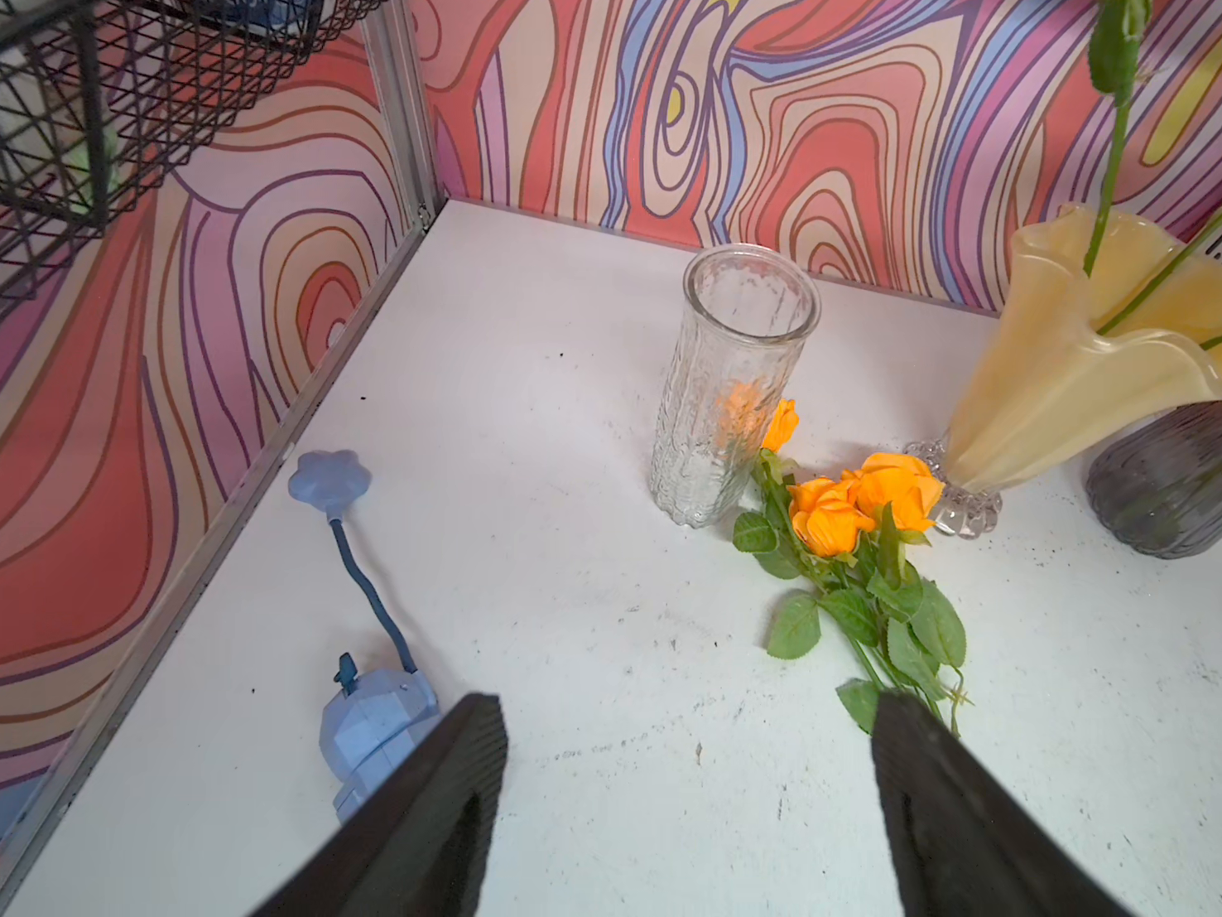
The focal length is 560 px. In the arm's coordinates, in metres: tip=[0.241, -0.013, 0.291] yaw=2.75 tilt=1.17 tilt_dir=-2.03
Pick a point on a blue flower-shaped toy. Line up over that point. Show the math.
Blue flower-shaped toy: at (377, 715)
Spot straight below the gripper: (601, 853)
Offset right in the image ≈ -0.120 m
Offset up in the image ≈ 0.049 m
Image right, in the arm's axes = (cos(yaw), sin(yaw)) = (cos(2.75), sin(2.75)) = (-0.924, 0.382)
Image up, in the arm's axes = (-sin(yaw), cos(yaw)) = (-0.382, -0.924)
Move = offset right * image right + offset up * image up = -0.120 * (-0.924, 0.382) + 0.049 * (-0.382, -0.924) = (0.092, -0.091) m
Target = tip + move = (0.241, -0.013) + (0.092, -0.091) = (0.333, -0.104) m
Distance to move = sqrt(0.092^2 + (-0.091)^2) = 0.129 m
Already lined up (within 0.02 m)? 0.129 >= 0.02, so no
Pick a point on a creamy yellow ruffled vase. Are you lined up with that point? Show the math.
Creamy yellow ruffled vase: at (1092, 371)
Spot straight below the gripper: (601, 853)
Offset right in the image ≈ 0.241 m
Offset up in the image ≈ 0.189 m
Image right, in the arm's axes = (cos(yaw), sin(yaw)) = (cos(2.75), sin(2.75)) = (-0.924, 0.382)
Image up, in the arm's axes = (-sin(yaw), cos(yaw)) = (-0.382, -0.924)
Move = offset right * image right + offset up * image up = 0.241 * (-0.924, 0.382) + 0.189 * (-0.382, -0.924) = (-0.295, -0.083) m
Target = tip + move = (0.241, -0.013) + (-0.295, -0.083) = (-0.054, -0.096) m
Distance to move = sqrt((-0.295)^2 + (-0.083)^2) = 0.306 m
Lined up (within 0.02 m)? 0.306 >= 0.02, so no
